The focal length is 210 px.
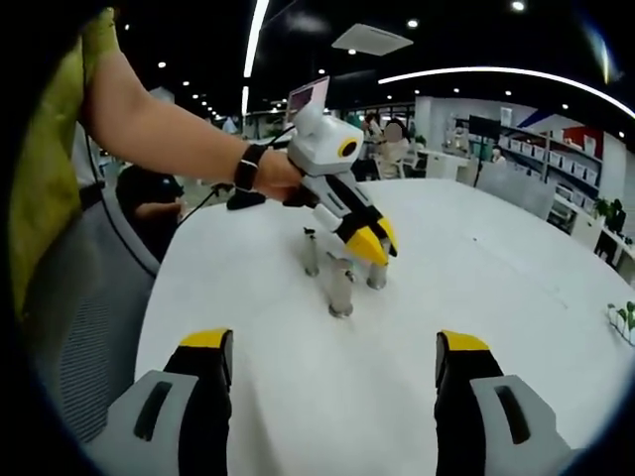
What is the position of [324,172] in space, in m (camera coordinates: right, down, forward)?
(-0.003, -0.081, 0.236)

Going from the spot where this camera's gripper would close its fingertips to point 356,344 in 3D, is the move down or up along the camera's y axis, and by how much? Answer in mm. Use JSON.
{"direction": "down", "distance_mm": 35}

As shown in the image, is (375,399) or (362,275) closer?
(375,399)

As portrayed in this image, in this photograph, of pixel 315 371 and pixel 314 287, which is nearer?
pixel 315 371

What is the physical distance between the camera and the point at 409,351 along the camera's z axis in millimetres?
169

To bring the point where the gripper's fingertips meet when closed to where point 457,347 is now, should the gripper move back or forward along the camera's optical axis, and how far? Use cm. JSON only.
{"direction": "back", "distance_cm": 4.6}

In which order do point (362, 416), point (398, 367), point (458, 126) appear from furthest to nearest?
point (458, 126)
point (398, 367)
point (362, 416)

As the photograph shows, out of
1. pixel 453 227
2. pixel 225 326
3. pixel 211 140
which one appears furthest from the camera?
pixel 453 227

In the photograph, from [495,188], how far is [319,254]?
0.987m

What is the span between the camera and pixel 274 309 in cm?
22.1

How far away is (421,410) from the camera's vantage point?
0.114 m

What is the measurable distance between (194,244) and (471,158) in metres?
4.416

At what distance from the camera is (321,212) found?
22.2 centimetres

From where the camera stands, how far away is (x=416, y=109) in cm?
471.9

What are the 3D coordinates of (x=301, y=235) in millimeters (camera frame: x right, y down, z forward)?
(-48, -11, 377)

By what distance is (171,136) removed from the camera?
18.2 cm

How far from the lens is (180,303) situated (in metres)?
0.213

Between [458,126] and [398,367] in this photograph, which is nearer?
[398,367]

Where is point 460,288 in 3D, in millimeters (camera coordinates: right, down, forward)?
(182, 63, 242)

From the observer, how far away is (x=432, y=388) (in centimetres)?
13.0

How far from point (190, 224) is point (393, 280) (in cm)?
45.8

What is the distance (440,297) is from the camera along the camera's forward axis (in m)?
0.230

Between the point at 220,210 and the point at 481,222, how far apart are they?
695mm

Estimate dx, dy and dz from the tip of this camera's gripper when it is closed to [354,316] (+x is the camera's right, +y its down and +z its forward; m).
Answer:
(0.025, 0.018, 0.087)

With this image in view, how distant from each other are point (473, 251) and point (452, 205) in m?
0.286

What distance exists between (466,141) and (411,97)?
7.998 feet

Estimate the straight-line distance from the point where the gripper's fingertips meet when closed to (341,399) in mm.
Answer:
63
